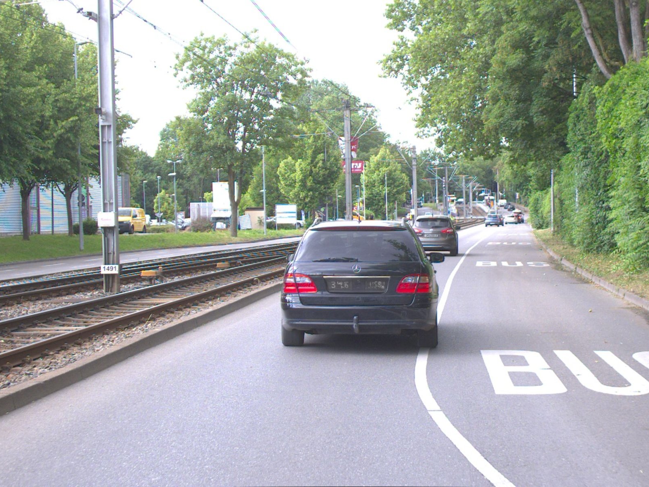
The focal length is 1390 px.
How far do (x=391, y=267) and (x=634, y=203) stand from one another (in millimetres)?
17856

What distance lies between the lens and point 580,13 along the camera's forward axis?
44348 mm

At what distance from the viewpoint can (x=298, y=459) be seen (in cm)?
863

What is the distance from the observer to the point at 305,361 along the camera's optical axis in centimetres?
1457

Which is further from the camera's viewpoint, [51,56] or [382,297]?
[51,56]

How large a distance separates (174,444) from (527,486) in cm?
247

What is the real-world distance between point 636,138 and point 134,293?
1183 cm

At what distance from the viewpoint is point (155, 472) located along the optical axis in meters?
8.21

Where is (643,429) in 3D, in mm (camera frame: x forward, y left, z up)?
(9897, -2282, -1323)

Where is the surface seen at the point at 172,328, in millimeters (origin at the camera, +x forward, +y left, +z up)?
(17041, 1855, -1037)

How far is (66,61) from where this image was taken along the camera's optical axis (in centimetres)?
7376

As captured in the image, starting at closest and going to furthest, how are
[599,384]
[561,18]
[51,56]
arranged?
1. [599,384]
2. [561,18]
3. [51,56]

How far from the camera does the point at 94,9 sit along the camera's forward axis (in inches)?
1113

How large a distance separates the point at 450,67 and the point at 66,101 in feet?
66.7

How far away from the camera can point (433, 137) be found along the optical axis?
6791cm

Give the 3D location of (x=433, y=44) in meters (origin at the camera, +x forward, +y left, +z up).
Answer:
(60.77, -4.77, 8.66)

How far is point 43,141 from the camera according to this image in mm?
65695

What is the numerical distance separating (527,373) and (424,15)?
56.0m

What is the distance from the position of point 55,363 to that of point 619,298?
14.2 metres

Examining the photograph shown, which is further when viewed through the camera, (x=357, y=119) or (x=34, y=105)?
(x=357, y=119)

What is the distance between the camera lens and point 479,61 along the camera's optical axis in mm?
58827

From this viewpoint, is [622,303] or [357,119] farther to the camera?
[357,119]

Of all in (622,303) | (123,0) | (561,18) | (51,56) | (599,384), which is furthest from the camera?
(51,56)
